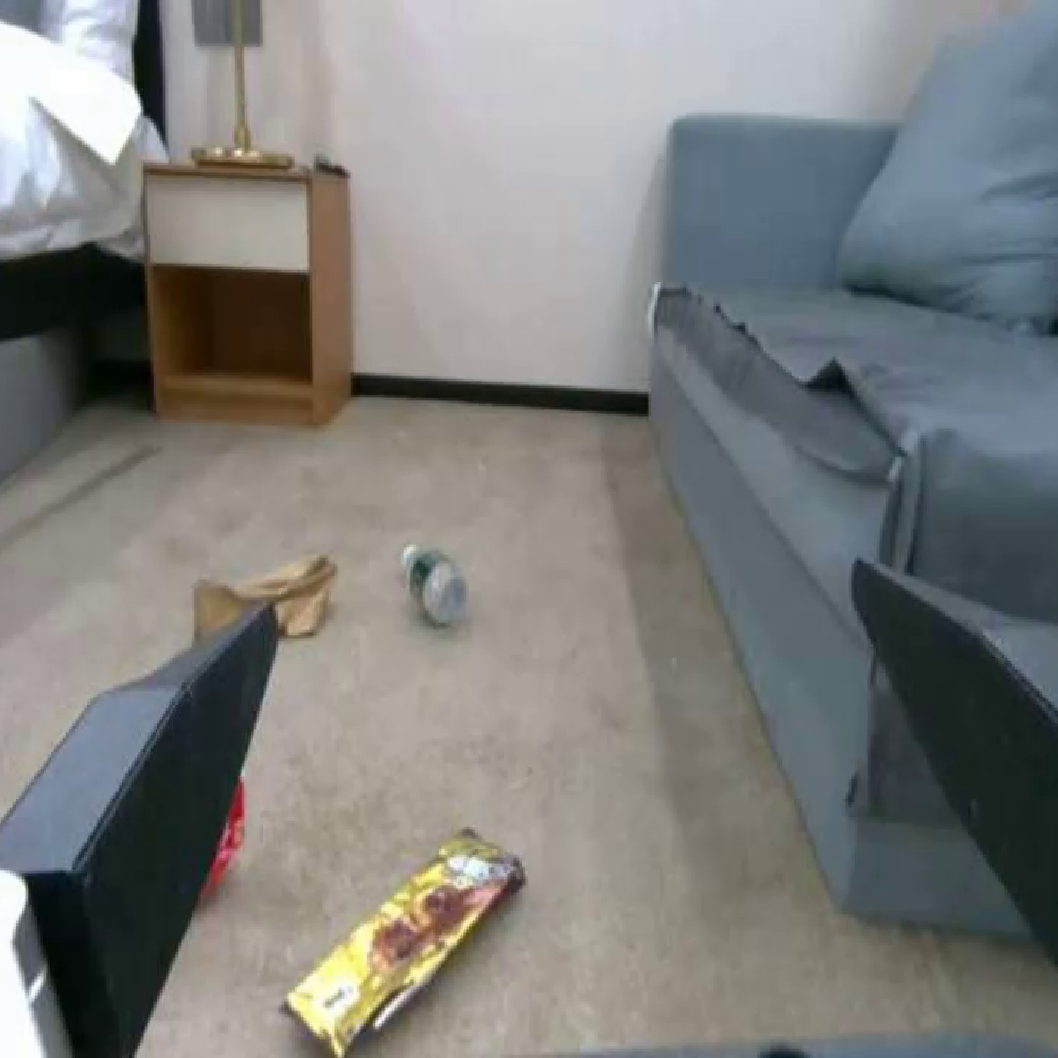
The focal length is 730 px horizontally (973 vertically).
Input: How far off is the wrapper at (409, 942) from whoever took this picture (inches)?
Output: 20.4 in
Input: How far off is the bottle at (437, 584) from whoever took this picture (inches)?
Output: 35.8 in
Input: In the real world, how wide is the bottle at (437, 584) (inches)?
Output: 2.9 in
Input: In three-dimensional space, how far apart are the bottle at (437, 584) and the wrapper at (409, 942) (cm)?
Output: 42.7 cm
